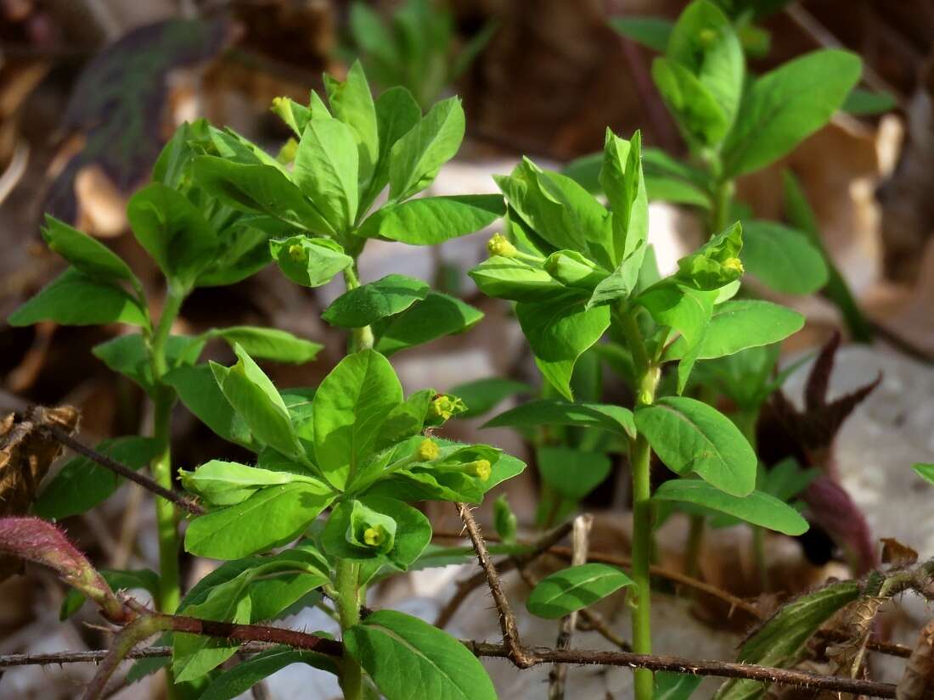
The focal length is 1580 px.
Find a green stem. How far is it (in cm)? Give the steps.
Pixel: (166, 457)
Opposite edges: (169, 289), (169, 612)
Apparent size = 612 - 289 = 323 px
True size ~ 8.3 cm
Depth = focal length * true size / apparent size = 1580 * 8.3 / 323 = 40.6 cm
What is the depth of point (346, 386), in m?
0.331
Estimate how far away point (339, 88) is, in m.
0.379
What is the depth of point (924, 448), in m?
0.560
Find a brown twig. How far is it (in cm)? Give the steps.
Pixel: (495, 590)
Opposite edges: (464, 503), (523, 668)
Apparent size = sqrt((523 - 464)**2 + (668 - 503)**2) = 175 px
True size ~ 3.9 cm
Depth = focal length * true size / apparent size = 1580 * 3.9 / 175 = 35.2 cm
